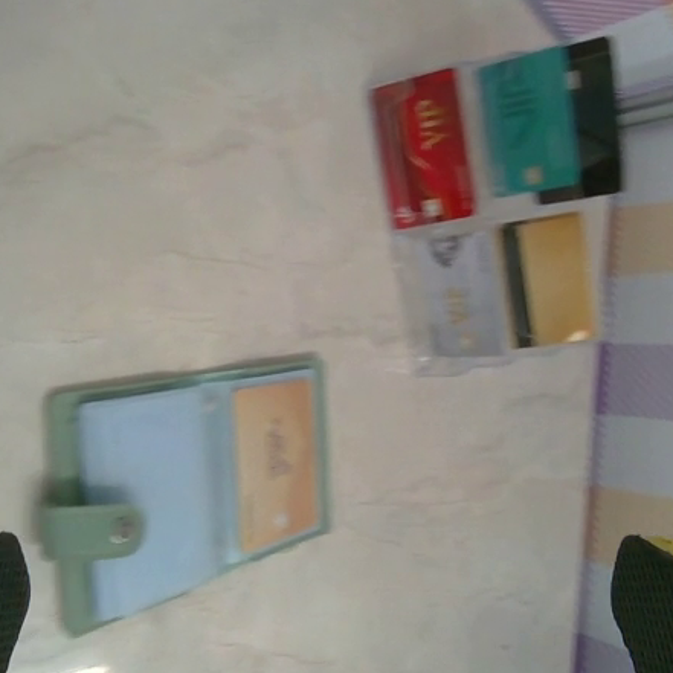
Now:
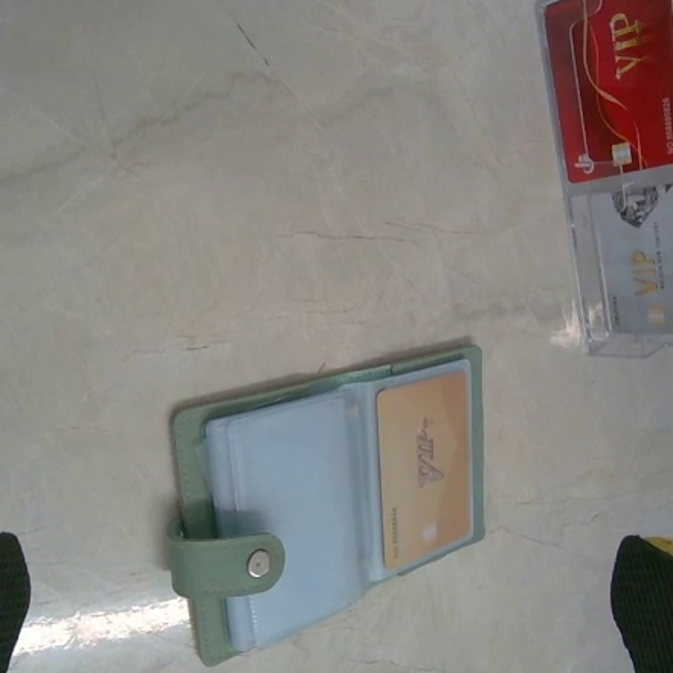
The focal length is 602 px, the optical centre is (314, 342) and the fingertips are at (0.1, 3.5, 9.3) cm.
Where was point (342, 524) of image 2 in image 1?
[199, 505]
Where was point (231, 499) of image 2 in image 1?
[98, 476]
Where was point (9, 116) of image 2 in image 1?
out of view
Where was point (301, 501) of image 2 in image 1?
[162, 481]
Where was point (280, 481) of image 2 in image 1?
[143, 461]
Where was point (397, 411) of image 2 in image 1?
[250, 408]
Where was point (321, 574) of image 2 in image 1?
[180, 550]
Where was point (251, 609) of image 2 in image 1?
[113, 579]
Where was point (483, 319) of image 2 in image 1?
[325, 338]
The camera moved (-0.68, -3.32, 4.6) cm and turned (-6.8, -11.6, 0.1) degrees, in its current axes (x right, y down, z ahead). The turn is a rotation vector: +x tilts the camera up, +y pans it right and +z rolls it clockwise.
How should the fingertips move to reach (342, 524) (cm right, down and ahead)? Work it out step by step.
In image 1: (199, 505)
Lens distortion: small
With the camera's turn undone = (199, 505) rotated by (6.8, 11.6, -0.1) degrees = (324, 428)
Disparity in y = 428 - 524 = -96 px
Pixels from centre = 428 - 342 = 86 px
Depth = (focal length * move down - pixels from centre * move ahead) / disparity = (602 * (-3.32) - 86 * 4.6) / (-96) = (-1998.64 - 395.6) / (-96) = -2394.24 / (-96) = 24.9 cm
Right of the camera = (x - centre x) * depth / focal length = (342 - 314) * 24.9 / 602 = 1.2 cm
Down from the camera = (y - centre y) * depth / focal length = (524 - 342) * 24.9 / 602 = 7.5 cm
Offset = (right, down, depth) - fingertips = (1.2, 7.5, 24.9) - (0.1, 3.5, 9.3) = (1.1, 4.0, 15.6) cm
If I closed now, would that point be between the fingertips? no
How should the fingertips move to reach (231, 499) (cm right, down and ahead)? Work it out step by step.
In image 1: (98, 476)
Lens distortion: small
With the camera's turn undone = (98, 476) rotated by (6.8, 11.6, -0.1) degrees = (231, 398)
Disparity in y = 398 - 499 = -101 px
Pixels from centre = 398 - 342 = 56 px
Depth = (focal length * move down - pixels from centre * move ahead) / disparity = (602 * (-3.32) - 56 * 4.6) / (-101) = (-1998.64 - 257.6) / (-101) = -2256.24 / (-101) = 22.3 cm
Right of the camera = (x - centre x) * depth / focal length = (231 - 314) * 22.3 / 602 = -3.1 cm
Down from the camera = (y - centre y) * depth / focal length = (499 - 342) * 22.3 / 602 = 5.8 cm
Offset = (right, down, depth) - fingertips = (-3.1, 5.8, 22.3) - (0.1, 3.5, 9.3) = (-3.2, 2.3, 13.0) cm
If I closed now, would that point be between the fingertips? no
